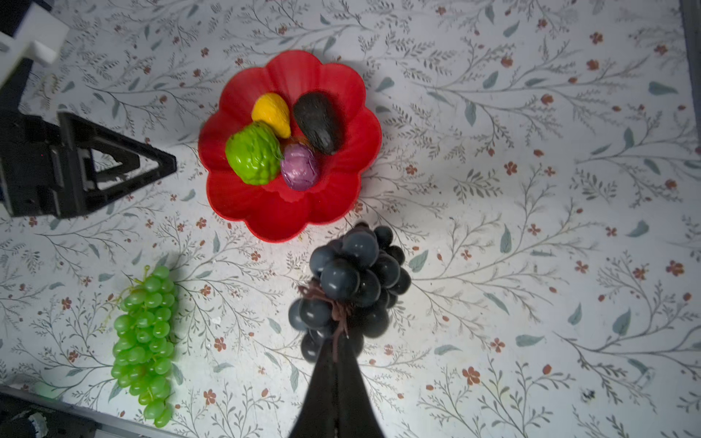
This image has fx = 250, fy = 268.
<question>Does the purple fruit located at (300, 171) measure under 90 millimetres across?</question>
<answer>yes</answer>
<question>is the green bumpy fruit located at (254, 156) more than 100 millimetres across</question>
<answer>no</answer>
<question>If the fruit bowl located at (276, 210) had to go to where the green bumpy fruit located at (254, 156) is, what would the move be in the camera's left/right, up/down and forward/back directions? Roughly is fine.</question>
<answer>left: 19 millimetres, up: 65 millimetres and back: 36 millimetres</answer>
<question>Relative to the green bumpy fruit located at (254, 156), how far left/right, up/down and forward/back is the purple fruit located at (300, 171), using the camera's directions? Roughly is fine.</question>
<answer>right: 59 millimetres, down: 18 millimetres and forward: 1 millimetre</answer>
